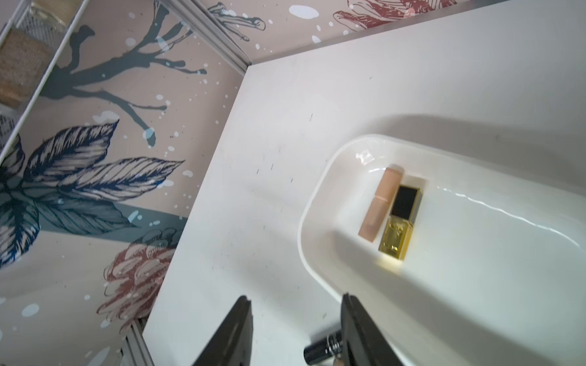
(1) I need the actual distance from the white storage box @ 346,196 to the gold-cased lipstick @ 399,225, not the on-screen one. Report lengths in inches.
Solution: 3.3 in
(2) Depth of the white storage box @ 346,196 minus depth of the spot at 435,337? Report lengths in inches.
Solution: 3.7 in
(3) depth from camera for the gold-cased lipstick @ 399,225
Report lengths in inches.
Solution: 9.4 in
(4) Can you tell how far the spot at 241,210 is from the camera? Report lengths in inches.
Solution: 17.5 in
